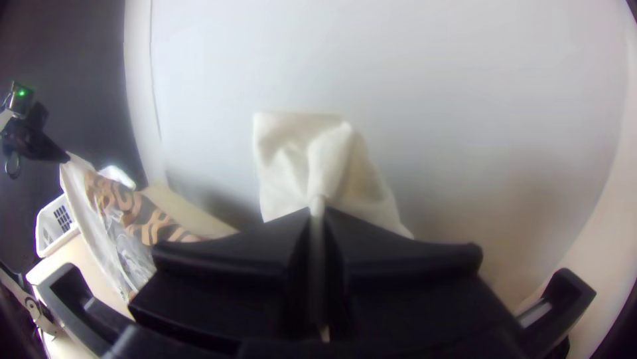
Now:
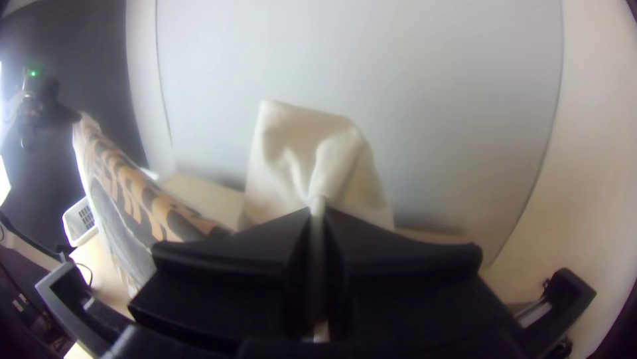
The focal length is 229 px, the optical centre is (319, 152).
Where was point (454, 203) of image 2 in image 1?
[489, 260]
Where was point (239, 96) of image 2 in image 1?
[232, 97]
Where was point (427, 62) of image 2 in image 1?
[496, 79]
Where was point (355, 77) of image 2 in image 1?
[393, 86]
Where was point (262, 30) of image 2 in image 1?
[266, 11]
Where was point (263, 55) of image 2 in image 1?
[265, 44]
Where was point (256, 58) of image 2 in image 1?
[255, 48]
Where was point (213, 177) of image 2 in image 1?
[201, 188]
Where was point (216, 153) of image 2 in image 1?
[204, 162]
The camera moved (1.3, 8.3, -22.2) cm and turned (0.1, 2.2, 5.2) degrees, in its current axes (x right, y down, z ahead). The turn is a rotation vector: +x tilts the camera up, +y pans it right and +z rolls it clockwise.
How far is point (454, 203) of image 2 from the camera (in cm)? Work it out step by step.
Match in image 1: (489, 260)
Lens distortion: too large to triangulate
Estimated depth ~ 71.4 cm
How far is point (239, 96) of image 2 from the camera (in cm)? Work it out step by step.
Match in image 1: (232, 97)
Lens distortion: too large to triangulate
Estimated depth ~ 87.4 cm
